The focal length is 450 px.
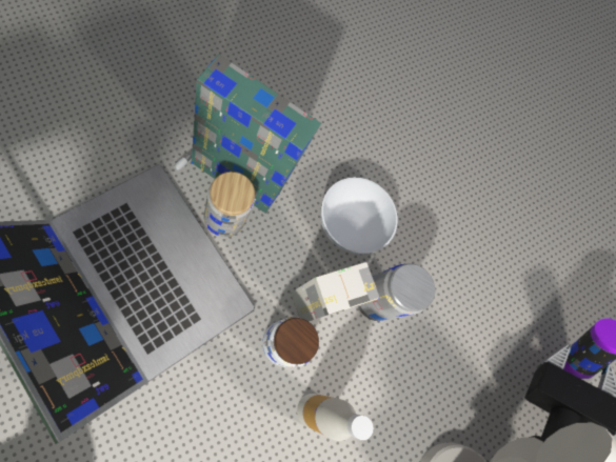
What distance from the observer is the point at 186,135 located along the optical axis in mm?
904

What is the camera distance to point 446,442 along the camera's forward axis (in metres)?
0.870

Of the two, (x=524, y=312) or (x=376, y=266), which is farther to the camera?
(x=524, y=312)

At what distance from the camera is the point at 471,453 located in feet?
2.777

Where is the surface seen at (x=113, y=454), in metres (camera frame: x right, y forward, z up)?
(-0.324, 0.708, -0.371)

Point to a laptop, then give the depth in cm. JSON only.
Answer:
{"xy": [98, 295], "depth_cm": 75.9}

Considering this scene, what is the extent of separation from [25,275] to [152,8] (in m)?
0.653

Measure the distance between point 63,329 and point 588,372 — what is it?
92.3cm

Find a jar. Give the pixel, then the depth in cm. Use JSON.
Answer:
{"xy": [400, 293], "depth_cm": 76.6}

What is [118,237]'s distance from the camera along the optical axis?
79.6 centimetres

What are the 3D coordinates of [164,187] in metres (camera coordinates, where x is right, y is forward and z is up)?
(-0.281, 0.848, 0.085)

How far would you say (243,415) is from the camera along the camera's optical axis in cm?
78.5

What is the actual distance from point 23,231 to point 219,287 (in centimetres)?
34.8

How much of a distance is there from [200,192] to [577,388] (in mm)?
765

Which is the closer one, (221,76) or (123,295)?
(221,76)

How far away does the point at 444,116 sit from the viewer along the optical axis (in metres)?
1.097

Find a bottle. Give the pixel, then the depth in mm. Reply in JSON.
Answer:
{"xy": [598, 347], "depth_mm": 834}

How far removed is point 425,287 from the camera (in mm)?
782

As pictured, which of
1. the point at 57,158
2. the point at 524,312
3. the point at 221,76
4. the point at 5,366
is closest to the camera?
the point at 221,76

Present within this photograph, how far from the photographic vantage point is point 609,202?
115.4cm
